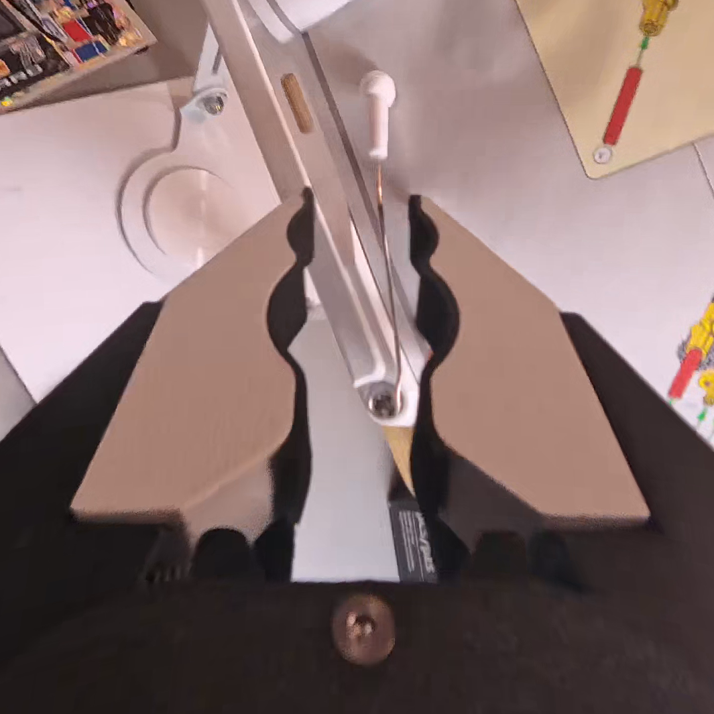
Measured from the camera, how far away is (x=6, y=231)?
24.3 cm

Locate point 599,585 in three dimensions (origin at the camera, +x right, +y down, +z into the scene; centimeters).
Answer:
(2.5, 2.2, 6.2)

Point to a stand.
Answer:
(29, 198)

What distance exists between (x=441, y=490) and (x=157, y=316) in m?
0.054

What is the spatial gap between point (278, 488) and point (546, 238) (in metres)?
0.102

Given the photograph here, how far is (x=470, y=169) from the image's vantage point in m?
0.141

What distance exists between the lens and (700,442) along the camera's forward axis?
7.4cm

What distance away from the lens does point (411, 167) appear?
145mm

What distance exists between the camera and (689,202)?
0.128 metres

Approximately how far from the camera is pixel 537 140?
5.24 inches

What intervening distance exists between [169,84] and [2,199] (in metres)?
0.120

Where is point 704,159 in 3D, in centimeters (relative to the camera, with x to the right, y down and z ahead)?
(8.6, -5.0, 12.4)

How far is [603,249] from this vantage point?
13.8 cm

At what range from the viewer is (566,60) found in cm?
12.5

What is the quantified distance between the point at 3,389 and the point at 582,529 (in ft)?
0.824
